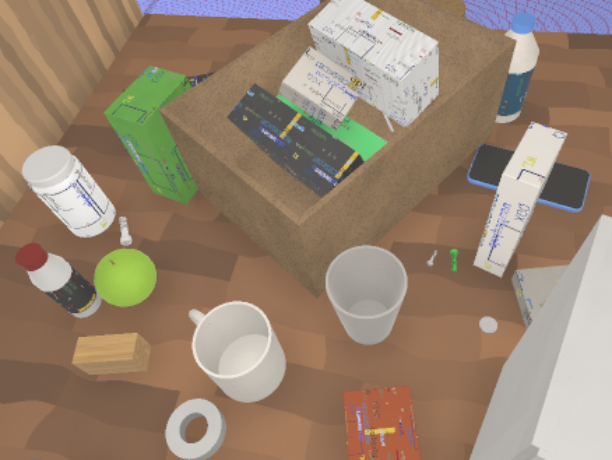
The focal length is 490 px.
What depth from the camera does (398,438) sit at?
0.51 metres

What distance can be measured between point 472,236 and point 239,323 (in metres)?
0.33

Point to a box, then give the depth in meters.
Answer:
[382, 434], 0.511 meters

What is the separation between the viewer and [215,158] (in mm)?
566

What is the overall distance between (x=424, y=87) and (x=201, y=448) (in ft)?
1.68

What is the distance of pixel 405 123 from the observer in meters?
0.67

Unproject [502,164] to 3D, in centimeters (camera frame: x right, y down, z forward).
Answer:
(28.7, -9.6, 70.7)

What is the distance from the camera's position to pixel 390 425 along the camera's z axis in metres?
0.51

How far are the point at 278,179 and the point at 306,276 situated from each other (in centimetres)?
20.4

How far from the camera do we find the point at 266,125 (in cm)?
61.5

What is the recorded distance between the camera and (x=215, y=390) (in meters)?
0.59

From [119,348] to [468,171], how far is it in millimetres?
524

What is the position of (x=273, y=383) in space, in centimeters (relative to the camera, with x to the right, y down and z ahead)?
(-3.8, 17.5, 56.3)

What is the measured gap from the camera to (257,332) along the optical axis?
0.61 metres

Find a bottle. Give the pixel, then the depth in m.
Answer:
(59, 280), 0.594 m

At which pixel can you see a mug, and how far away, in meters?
(238,348), 0.609 meters

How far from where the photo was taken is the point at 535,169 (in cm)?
47.7
